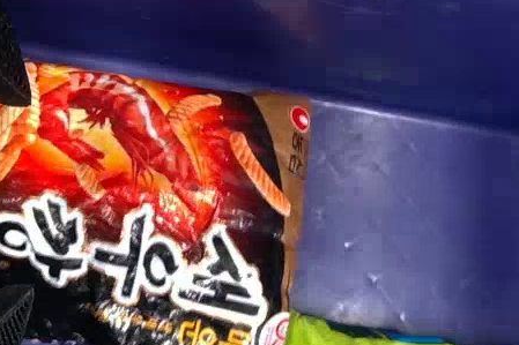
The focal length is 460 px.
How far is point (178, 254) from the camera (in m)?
0.219
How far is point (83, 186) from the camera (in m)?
0.211
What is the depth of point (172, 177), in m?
0.222
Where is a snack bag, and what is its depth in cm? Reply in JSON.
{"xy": [141, 201], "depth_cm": 21.6}
